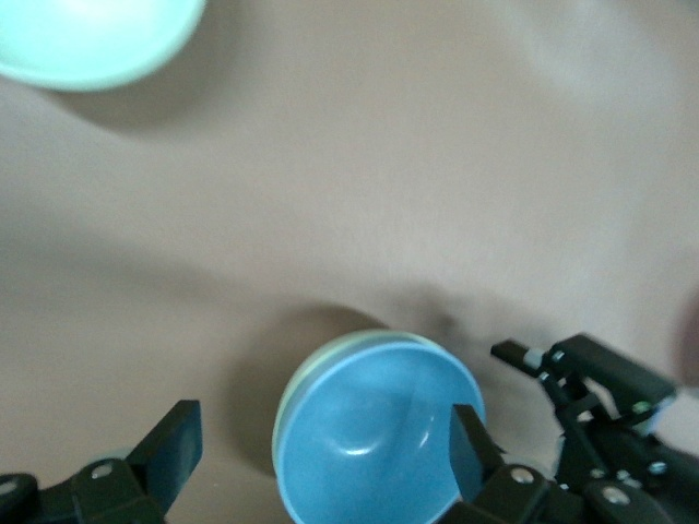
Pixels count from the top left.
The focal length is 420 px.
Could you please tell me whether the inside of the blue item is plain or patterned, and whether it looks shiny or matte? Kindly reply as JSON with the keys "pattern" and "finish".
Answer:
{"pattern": "plain", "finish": "shiny"}
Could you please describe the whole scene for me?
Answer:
The view looks down on a pale, greyish-beige surface with soft shadows across it. A blue bowl stacked with a pale greenish one sits near the bottom, between black mechanical parts, and a mint-green bowl is partly visible in the upper-left corner. The rest of the surface is mostly empty.
Find the real distance, not the image one, between the green bowl seen at (286, 407) and pixel (676, 260). [millimeters] Leave out the unit.
Answer:
372
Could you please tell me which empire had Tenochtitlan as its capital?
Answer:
The Aztec Empire
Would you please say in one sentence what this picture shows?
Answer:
A black robotic gripper reaches around a blue bowl nested with a paler one, while part of a mint-green bowl shows at the top left.
Checking: how far is the green bowl seen at (286, 407) from my camera right now? [millimeters] Leave out the unit.
Answer:
237
